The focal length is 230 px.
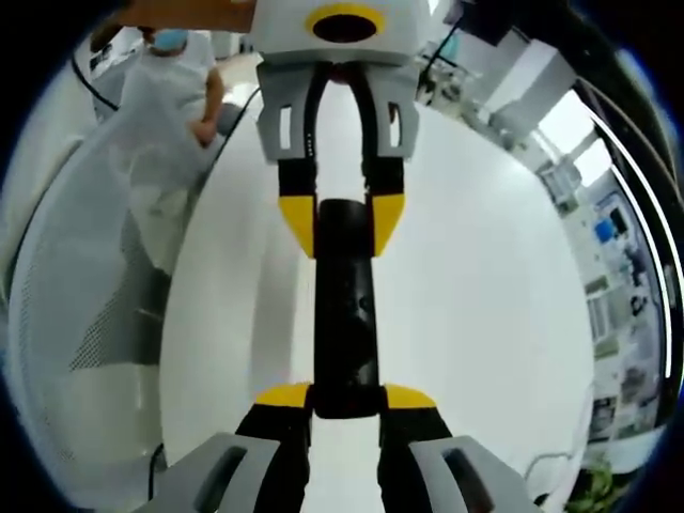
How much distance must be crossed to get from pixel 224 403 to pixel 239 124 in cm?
43.4

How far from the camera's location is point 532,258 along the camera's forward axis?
42.4 centimetres

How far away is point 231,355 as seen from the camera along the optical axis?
0.668 feet

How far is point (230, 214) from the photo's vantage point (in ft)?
0.844

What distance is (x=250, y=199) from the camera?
27.3 centimetres

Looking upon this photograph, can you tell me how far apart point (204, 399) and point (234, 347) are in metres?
0.070

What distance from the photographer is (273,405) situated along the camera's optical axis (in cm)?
8.2

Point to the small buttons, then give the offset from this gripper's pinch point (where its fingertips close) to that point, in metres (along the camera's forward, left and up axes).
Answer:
(357, 305), offset (0.008, 0.002, 0.035)

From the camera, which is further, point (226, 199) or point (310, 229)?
point (226, 199)

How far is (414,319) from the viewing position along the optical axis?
0.904 feet

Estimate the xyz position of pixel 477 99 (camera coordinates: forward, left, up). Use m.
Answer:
(1.524, -1.389, 1.772)

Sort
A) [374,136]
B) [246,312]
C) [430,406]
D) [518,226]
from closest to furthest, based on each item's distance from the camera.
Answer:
[430,406], [374,136], [246,312], [518,226]

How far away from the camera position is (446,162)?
43.5 cm

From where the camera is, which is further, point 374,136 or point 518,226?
point 518,226

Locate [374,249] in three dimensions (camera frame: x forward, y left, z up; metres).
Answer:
(0.162, -0.023, 0.015)

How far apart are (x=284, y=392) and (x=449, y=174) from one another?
492 mm

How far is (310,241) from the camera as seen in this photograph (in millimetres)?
157

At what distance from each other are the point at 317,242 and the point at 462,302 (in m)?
0.256
